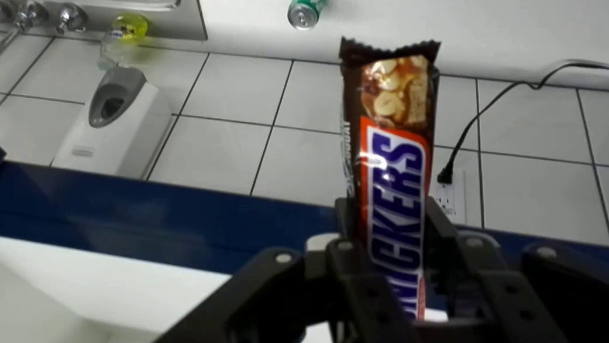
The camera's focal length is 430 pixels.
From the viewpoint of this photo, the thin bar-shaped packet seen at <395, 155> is 138 mm away.
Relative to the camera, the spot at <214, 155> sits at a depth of 830 mm.
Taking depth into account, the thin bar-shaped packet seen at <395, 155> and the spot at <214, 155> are 721 mm apart.
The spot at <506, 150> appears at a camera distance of 821 mm.
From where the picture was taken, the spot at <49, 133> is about 878 mm away.
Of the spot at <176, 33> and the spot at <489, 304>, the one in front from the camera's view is the spot at <489, 304>.
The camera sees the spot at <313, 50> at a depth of 954 mm.
